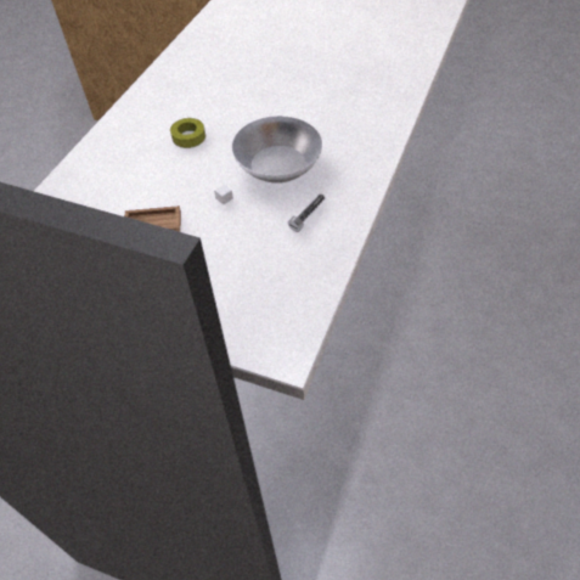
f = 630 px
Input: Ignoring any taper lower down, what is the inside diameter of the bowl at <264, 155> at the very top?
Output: 14.1 cm.
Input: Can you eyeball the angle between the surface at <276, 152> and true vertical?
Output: 89°.
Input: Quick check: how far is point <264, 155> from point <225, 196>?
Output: 12.1 cm.
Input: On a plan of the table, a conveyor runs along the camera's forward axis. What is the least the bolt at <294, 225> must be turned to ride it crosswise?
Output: 54°.
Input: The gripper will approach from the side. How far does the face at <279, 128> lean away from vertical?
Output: 32°.
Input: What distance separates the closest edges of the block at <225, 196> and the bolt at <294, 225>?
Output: 10.6 cm.
